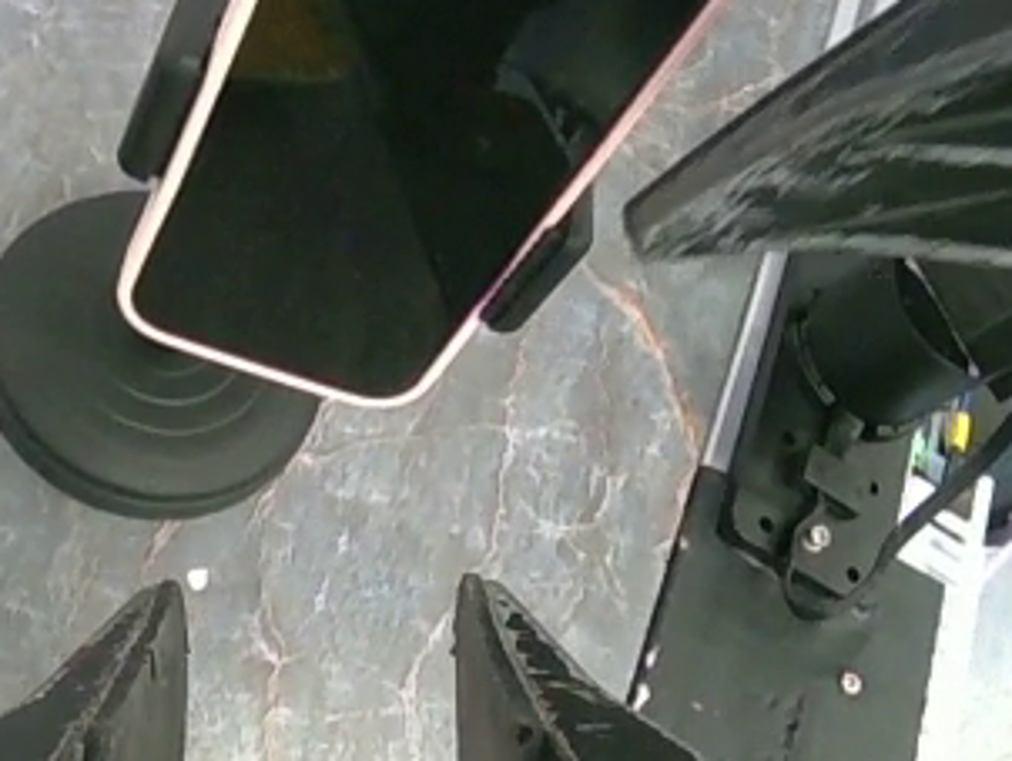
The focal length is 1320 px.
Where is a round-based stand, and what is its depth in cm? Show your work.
Pixel: (132, 424)
Edge pixels: (12, 245), (229, 500)
Span in pixels = sqrt((229 - 12)^2 + (500 - 245)^2) = 335 px
Actual span: about 10.5 cm
Depth = focal length * actual span / span in pixels = 1320 * 10.5 / 335 = 41.4 cm
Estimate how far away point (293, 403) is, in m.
0.43
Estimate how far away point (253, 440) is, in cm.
41.9
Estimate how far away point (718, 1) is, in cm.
21.8
